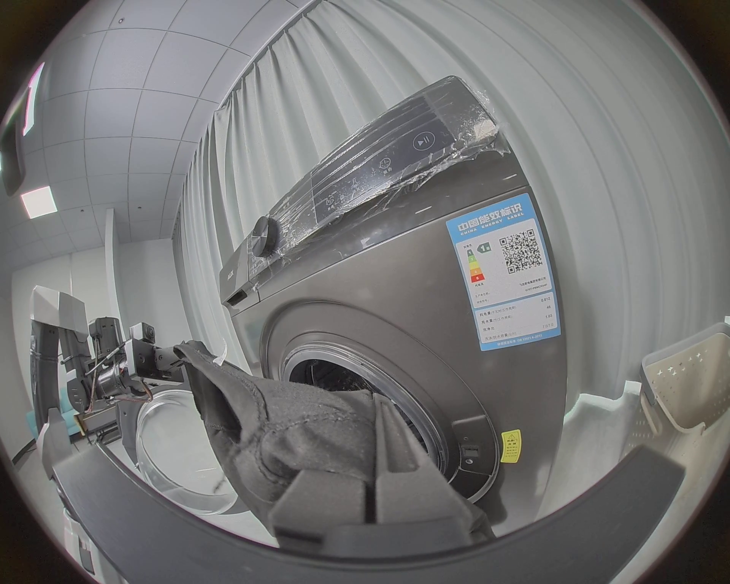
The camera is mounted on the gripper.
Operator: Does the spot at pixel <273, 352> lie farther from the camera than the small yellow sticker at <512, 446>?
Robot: Yep.
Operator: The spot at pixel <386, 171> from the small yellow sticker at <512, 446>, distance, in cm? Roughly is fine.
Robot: 29cm.
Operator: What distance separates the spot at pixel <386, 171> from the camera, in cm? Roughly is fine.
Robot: 15cm.
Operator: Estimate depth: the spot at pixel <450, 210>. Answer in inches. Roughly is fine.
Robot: 5in.
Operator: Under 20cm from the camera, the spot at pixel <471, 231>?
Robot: Yep.
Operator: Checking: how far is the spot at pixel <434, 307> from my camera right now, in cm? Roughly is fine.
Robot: 16cm.
